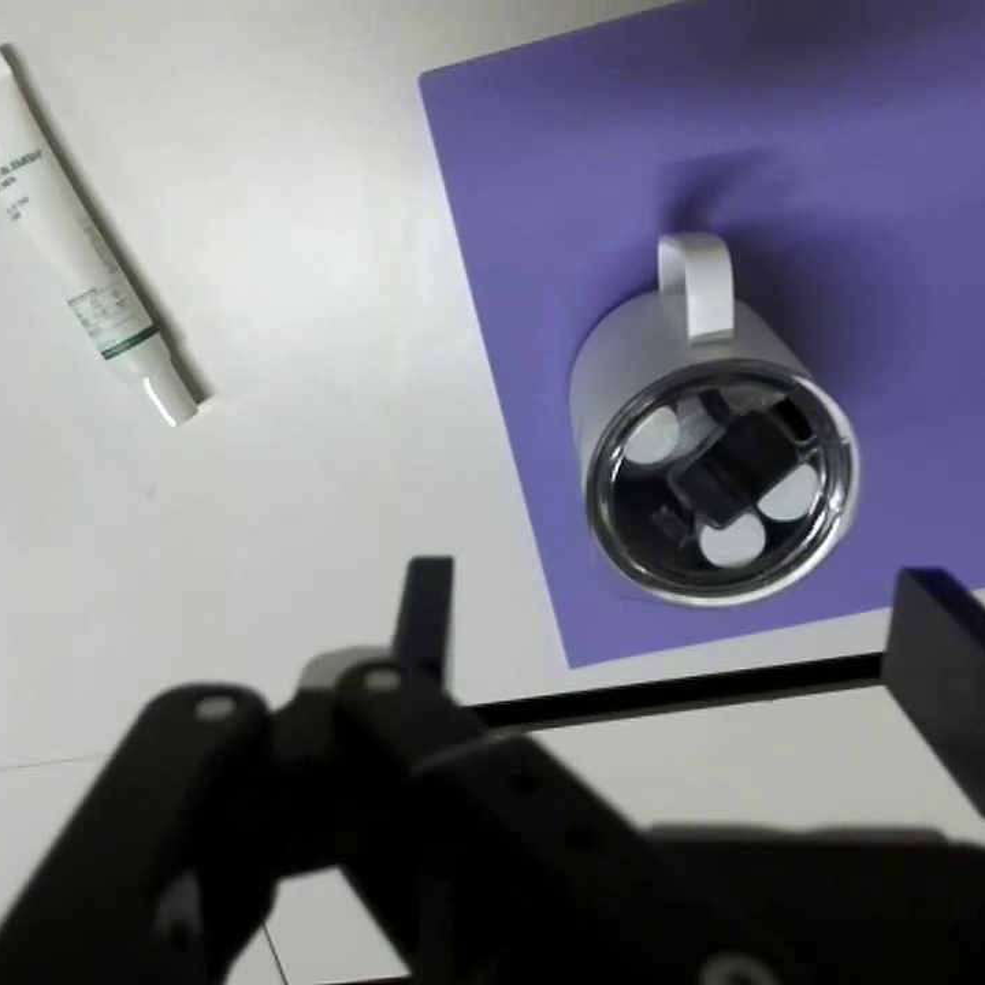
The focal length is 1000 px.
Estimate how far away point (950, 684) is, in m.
0.15
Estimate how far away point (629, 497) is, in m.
0.32
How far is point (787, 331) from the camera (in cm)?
39.0
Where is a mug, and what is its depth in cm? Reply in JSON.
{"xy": [716, 446], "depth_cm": 31.2}
